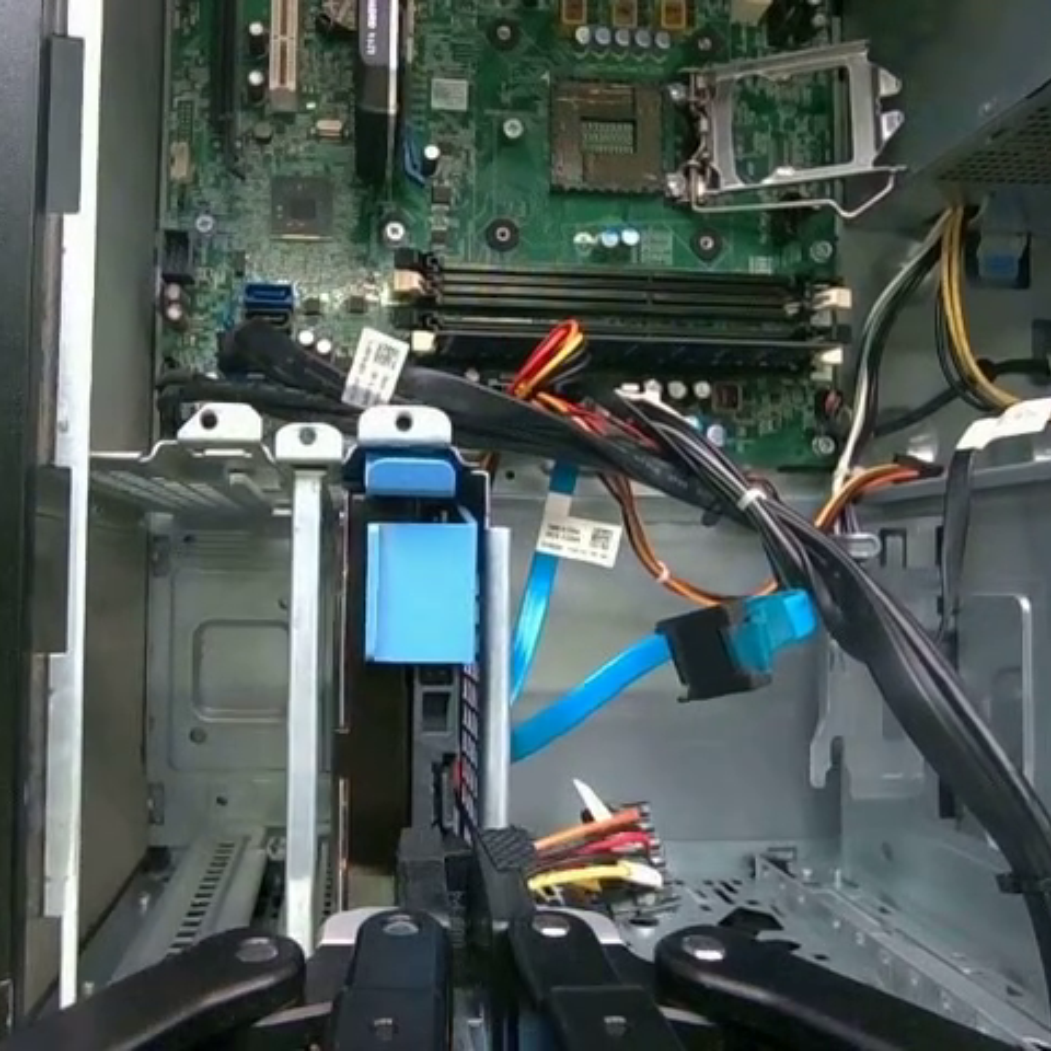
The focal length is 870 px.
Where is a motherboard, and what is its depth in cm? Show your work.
Pixel: (436, 174)
Edge pixels: (160, 234), (835, 234)
Span in pixels = 835 - 160 = 675 px
Physical span ≈ 24.2 cm
Depth = focal length × physical span / span in pixels = 870 × 24.2 / 675 = 31.2 cm
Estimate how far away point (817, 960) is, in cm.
24.8
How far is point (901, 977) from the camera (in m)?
0.23
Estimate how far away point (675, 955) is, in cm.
10.7
